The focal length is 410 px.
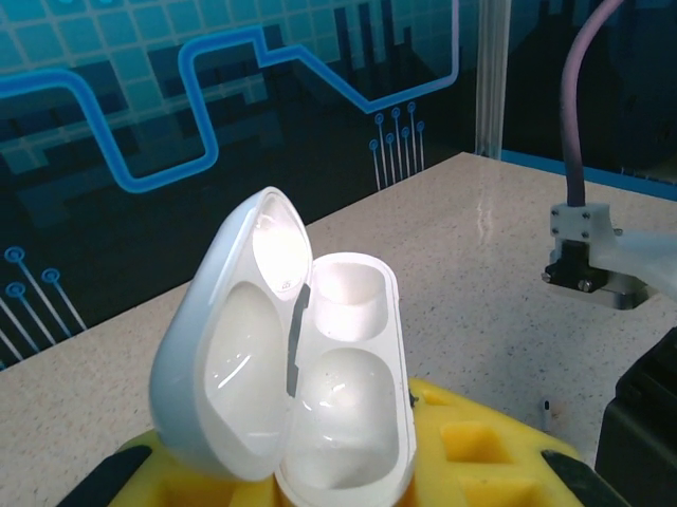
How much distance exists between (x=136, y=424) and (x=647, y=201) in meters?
0.700

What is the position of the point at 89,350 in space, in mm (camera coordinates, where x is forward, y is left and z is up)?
(490, 299, -117)

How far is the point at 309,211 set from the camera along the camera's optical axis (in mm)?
671

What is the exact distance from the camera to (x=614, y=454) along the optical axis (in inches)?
6.57

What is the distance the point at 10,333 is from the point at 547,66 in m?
0.883

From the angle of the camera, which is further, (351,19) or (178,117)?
(351,19)

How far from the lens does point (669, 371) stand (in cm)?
15.2

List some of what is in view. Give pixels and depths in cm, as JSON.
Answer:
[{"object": "case", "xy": [344, 401], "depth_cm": 7.0}]

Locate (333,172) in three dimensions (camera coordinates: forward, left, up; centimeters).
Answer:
(67.3, 0.8, 13.1)

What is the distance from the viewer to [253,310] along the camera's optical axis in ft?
0.222

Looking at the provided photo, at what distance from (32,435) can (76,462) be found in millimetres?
72

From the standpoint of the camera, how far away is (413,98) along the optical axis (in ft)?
2.341

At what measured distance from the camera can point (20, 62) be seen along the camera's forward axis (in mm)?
408

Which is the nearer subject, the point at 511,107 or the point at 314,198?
the point at 314,198

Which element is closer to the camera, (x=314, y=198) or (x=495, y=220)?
(x=495, y=220)

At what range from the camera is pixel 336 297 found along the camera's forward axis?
95 mm

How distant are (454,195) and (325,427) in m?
0.657

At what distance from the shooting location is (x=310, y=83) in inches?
23.45
